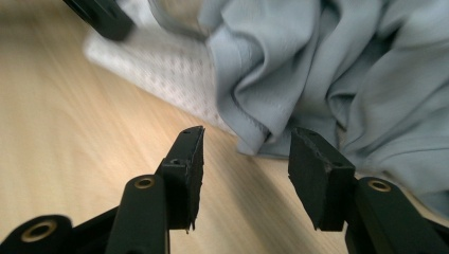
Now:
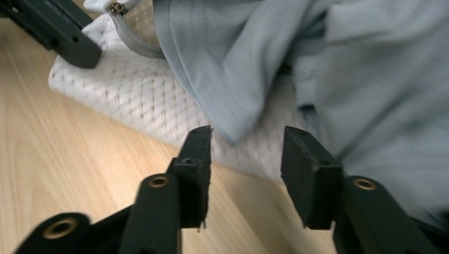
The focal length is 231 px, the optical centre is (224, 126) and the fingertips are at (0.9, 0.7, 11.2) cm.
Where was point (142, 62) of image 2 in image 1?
[169, 38]
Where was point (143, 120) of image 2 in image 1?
[172, 93]
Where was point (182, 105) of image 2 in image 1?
[209, 82]
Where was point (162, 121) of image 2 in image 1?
[190, 96]
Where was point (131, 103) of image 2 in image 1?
[161, 77]
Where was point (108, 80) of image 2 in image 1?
[140, 55]
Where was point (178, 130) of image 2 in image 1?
[206, 106]
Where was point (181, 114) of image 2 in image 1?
[208, 91]
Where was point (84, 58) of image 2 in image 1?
[117, 32]
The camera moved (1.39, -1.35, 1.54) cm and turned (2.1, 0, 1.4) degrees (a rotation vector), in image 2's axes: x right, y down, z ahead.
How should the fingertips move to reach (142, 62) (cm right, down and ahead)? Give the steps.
Match in image 1: (169, 38)
Lens distortion: small
Without the rotation = (169, 38) rotated by (-2.1, 0, -1.4) degrees = (168, 49)
Parallax in x = 168 − 142 = 26 px
Pixels from centre = 168 − 224 = -56 px
Depth = (focal length × move right − pixels from centre × move ahead) ÷ parallax = (231 × 1.39 − (-56) × 1.54) ÷ 26 = (321.09 − (-86.24)) ÷ 26 = 407.33 ÷ 26 = 15.7 cm
Right of the camera = (x − centre x) × depth ÷ focal length = (142 − 224) × 15.7 ÷ 231 = -5.6 cm
Down from the camera = (y − centre y) × depth ÷ focal length = (62 − 126) × 15.7 ÷ 231 = -4.3 cm
From the fingertips = (right, down, depth) − fingertips = (-5.6, -4.3, 15.7) − (0.9, 0.7, 11.2) = (-6.5, -5.0, 4.5) cm
Between the fingers? no
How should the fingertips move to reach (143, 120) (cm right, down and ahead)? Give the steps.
Match in image 1: (172, 93)
Lens distortion: small
Without the rotation = (172, 93) rotated by (-2.1, 0, -1.4) degrees = (172, 103)
Parallax in x = 172 − 143 = 29 px
Pixels from centre = 172 − 224 = -52 px
Depth = (focal length × move right − pixels from centre × move ahead) ÷ parallax = (231 × 1.39 − (-52) × 1.54) ÷ 29 = (321.09 − (-80.08)) ÷ 29 = 401.17 ÷ 29 = 13.8 cm
Right of the camera = (x − centre x) × depth ÷ focal length = (143 − 224) × 13.8 ÷ 231 = -4.8 cm
Down from the camera = (y − centre y) × depth ÷ focal length = (120 − 126) × 13.8 ÷ 231 = -0.4 cm
From the fingertips = (right, down, depth) − fingertips = (-4.8, -0.4, 13.8) − (0.9, 0.7, 11.2) = (-5.7, -1.1, 2.6) cm
Between the fingers? no
